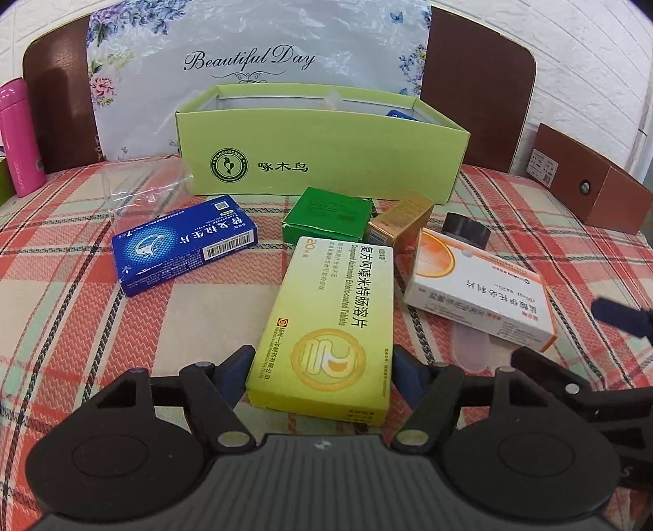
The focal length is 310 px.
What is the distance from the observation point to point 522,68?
32.2 cm

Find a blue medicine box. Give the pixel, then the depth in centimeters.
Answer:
(183, 255), 19.3 centimeters

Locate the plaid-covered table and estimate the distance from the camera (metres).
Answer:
[74,319], 0.159 metres

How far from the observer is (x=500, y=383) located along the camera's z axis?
3.16 inches

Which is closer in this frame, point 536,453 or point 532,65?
point 536,453

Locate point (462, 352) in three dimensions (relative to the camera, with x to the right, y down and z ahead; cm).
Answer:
(9.0, 4.8, 17.5)

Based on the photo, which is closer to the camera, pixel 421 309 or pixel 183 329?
pixel 183 329

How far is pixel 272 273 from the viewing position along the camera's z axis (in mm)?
210

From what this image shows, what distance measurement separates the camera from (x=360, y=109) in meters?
0.366

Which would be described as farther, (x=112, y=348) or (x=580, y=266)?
(x=580, y=266)

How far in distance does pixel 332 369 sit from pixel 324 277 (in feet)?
0.180

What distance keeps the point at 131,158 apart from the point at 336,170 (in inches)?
13.17

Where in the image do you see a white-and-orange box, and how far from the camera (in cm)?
(481, 289), 17.5 cm

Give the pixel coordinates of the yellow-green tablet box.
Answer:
(330, 327)

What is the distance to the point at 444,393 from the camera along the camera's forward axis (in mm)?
77

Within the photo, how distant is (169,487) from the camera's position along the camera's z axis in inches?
1.65

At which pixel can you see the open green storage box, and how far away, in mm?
(322, 163), 266 mm

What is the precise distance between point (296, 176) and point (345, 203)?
6.0cm

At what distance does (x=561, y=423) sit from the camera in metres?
0.052

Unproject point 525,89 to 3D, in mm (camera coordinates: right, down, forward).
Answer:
(340, -312, 346)

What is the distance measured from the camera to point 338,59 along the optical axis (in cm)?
32.3

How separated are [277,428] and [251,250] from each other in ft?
0.451

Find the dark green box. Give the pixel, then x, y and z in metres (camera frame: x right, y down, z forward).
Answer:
(326,216), at (0.004, -0.047, 0.234)
